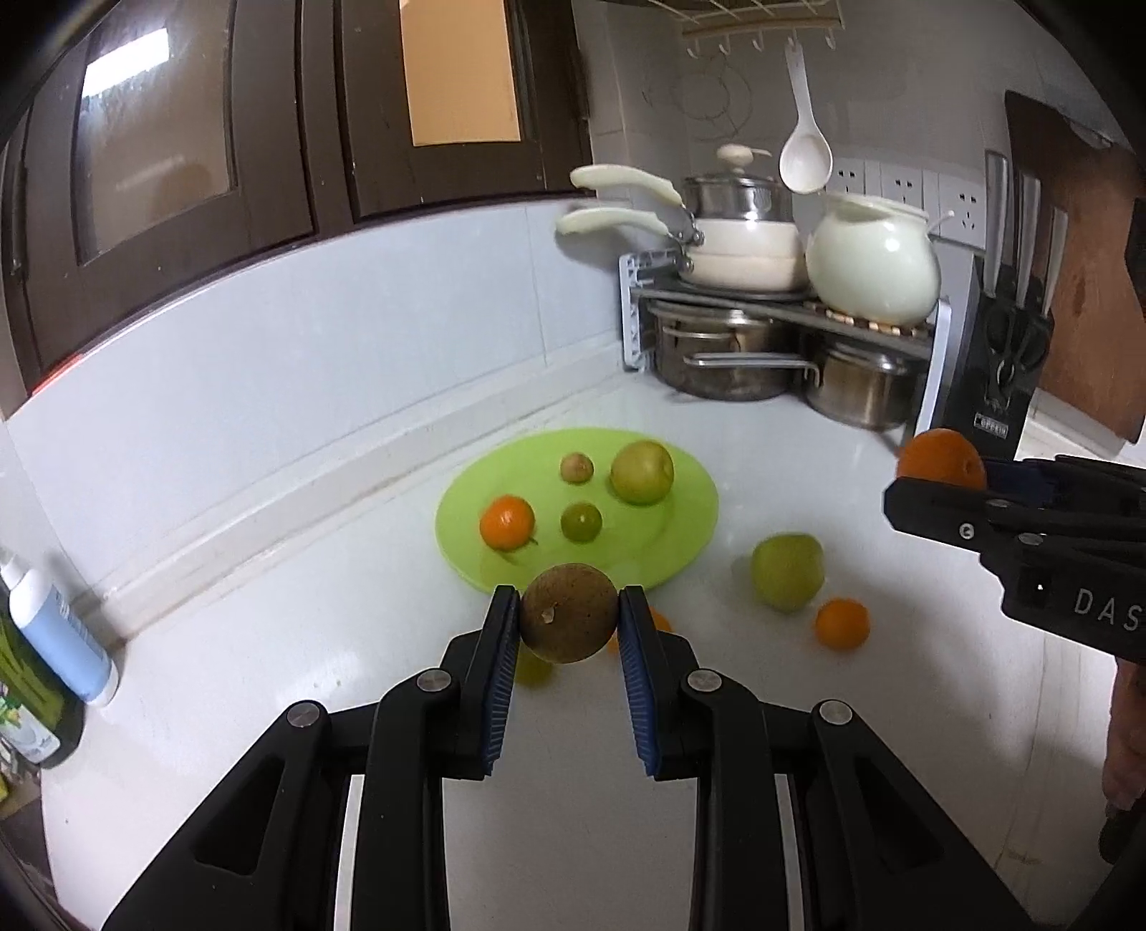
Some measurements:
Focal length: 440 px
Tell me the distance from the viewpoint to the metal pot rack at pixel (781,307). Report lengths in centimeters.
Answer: Its depth is about 39.4 centimeters.
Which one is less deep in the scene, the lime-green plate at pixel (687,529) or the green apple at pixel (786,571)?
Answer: The green apple.
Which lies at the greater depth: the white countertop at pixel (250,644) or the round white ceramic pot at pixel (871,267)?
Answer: The round white ceramic pot, I'd say.
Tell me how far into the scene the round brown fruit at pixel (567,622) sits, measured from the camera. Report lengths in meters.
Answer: Somewhere near 0.106 meters.
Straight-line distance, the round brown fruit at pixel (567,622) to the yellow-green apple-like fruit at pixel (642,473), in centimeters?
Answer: 22.7 centimeters or so.
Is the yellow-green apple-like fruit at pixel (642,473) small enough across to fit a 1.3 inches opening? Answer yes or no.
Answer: no
